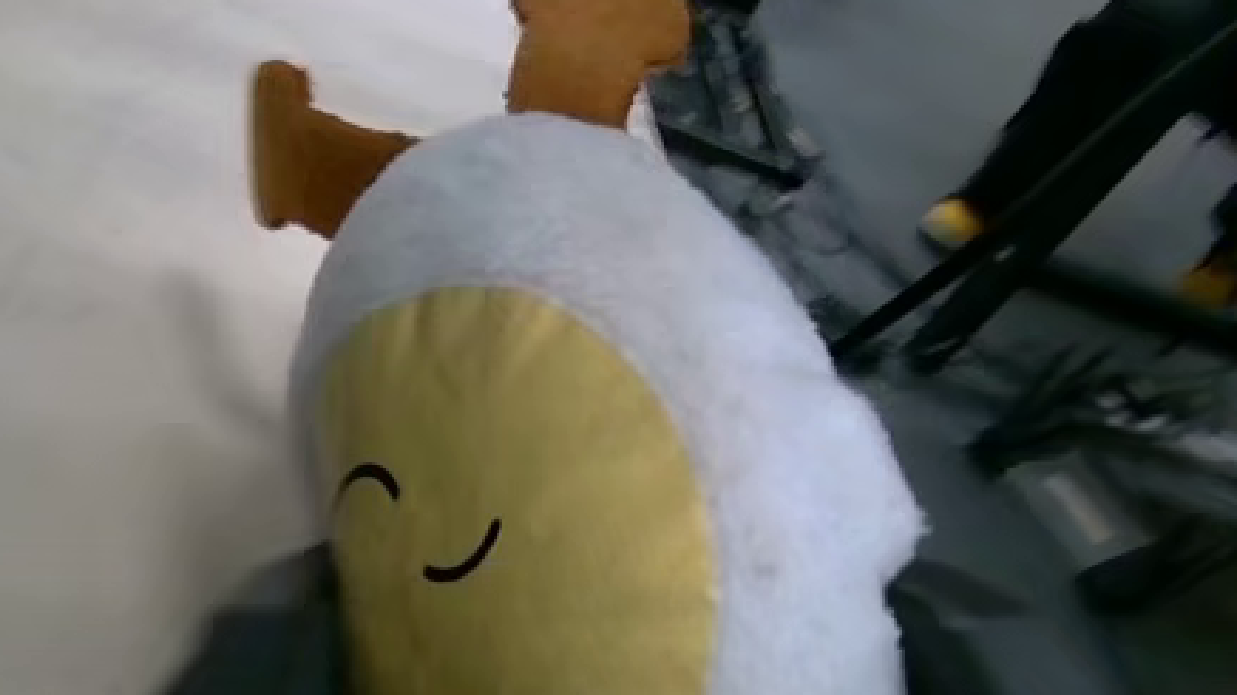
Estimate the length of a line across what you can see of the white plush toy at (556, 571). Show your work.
True size ≈ 4.2 cm
Opposite edges: (343, 599), (917, 525)
Size in pixels = √((917 - 343)² + (599 - 525)²) = 579 px
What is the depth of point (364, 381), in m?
0.087
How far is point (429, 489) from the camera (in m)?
0.078
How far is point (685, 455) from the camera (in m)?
0.070
